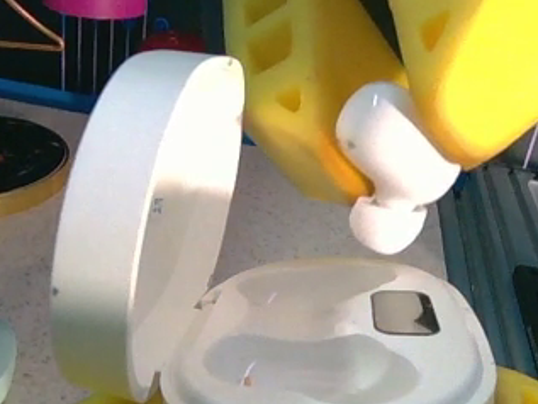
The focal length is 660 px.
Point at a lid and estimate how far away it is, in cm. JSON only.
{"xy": [153, 173], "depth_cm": 6.1}
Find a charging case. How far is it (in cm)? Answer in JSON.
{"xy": [326, 386], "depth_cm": 6.8}
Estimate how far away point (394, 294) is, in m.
0.086
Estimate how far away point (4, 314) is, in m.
0.419
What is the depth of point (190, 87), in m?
0.070
